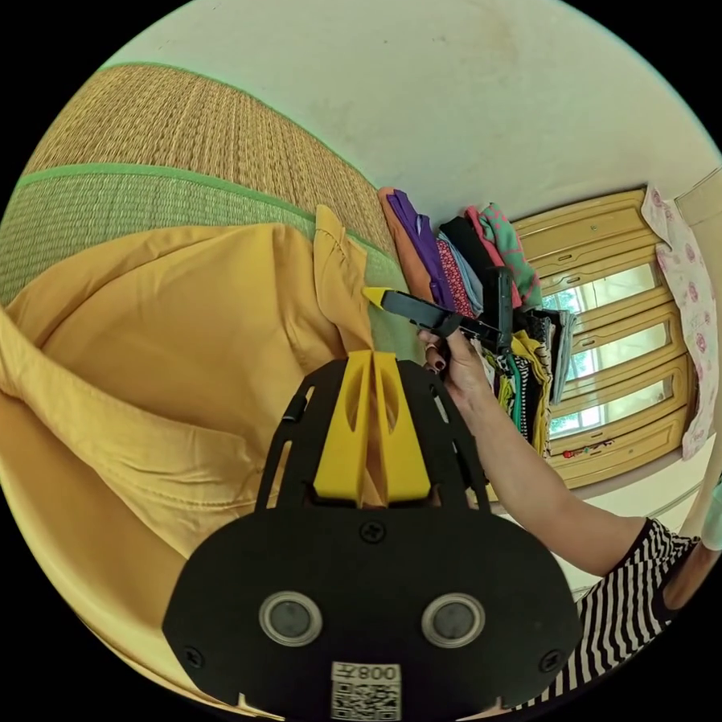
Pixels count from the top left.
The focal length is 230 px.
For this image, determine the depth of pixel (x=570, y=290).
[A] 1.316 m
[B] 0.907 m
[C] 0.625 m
B
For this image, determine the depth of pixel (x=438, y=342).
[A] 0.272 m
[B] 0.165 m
A
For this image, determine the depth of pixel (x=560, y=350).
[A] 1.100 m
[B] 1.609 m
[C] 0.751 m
C
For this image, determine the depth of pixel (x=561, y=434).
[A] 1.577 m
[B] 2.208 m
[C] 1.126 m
C
